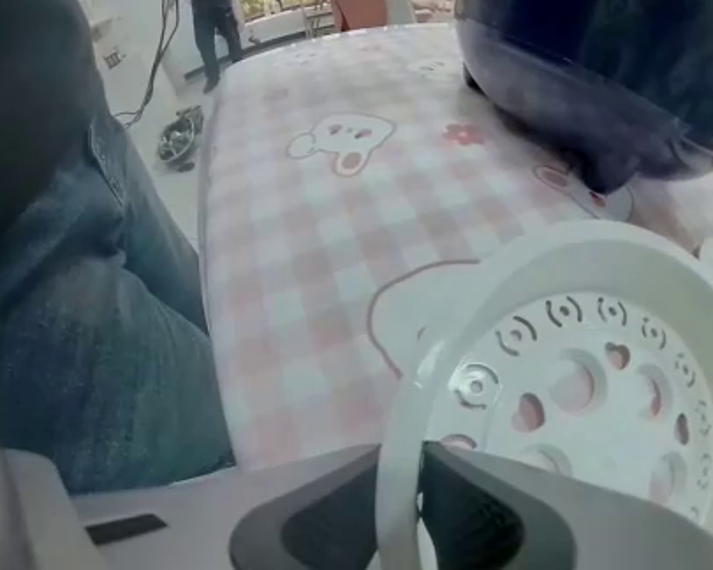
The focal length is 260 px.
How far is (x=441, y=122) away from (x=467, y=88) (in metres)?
0.087

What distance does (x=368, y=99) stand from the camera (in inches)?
9.60

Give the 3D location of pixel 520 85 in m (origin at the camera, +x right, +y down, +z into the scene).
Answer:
(0.099, -0.138, 0.135)

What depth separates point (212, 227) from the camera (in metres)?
0.189

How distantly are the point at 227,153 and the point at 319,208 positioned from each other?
13.3cm

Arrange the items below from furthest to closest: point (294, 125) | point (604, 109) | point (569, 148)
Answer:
1. point (294, 125)
2. point (569, 148)
3. point (604, 109)

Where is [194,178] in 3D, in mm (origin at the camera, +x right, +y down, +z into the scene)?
(-1071, -701, 1644)

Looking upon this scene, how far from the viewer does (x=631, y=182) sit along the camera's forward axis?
15.2 centimetres

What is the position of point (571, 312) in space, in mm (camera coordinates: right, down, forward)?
(123, 13, 120)

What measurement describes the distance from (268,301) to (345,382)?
6.4cm

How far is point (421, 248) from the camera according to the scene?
148 mm

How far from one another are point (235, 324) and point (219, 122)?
0.848 ft

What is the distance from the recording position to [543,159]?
173 millimetres

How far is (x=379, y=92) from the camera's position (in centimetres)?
25.0

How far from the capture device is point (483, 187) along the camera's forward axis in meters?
0.165

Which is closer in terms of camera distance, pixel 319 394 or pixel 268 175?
pixel 319 394

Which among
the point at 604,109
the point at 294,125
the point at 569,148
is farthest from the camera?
the point at 294,125

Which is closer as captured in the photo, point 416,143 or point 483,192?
point 483,192

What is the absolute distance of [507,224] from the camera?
14.7 cm

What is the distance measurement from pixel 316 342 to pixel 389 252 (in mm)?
64

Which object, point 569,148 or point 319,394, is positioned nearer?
point 319,394

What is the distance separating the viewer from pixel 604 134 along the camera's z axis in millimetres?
110

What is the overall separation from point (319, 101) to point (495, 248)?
0.782 feet
